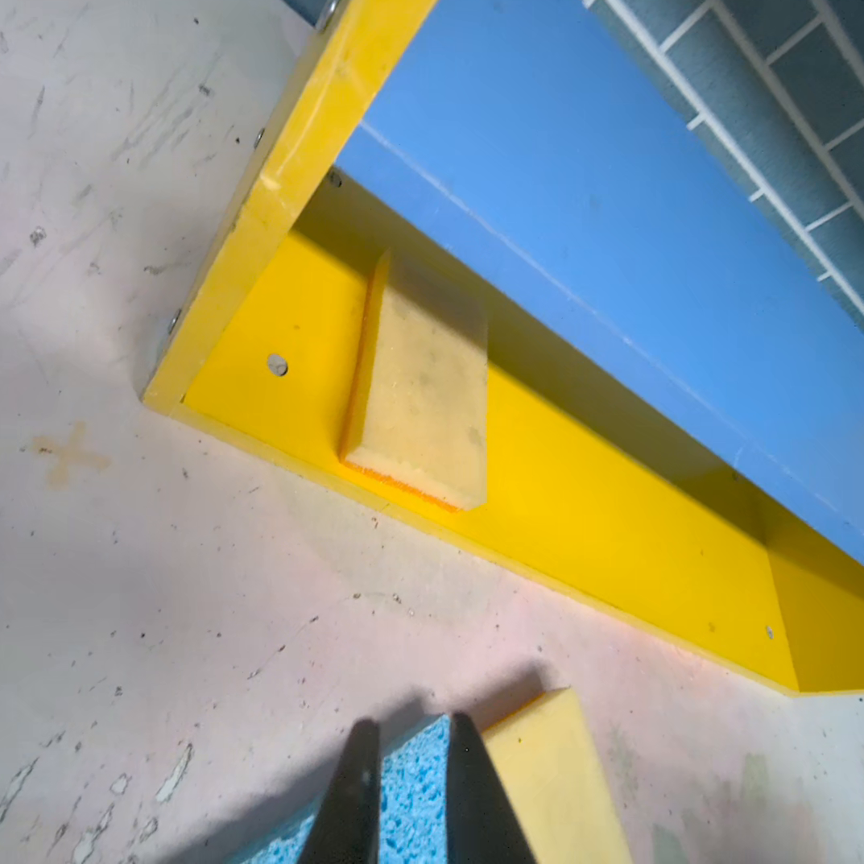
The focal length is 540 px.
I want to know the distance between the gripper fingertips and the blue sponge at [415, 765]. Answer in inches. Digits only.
5.2
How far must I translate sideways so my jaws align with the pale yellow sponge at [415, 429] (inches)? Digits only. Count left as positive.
-0.2
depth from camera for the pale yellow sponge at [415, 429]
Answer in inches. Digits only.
9.6
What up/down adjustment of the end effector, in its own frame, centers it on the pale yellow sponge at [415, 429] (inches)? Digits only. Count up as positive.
-0.9
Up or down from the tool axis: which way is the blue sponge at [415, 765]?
down
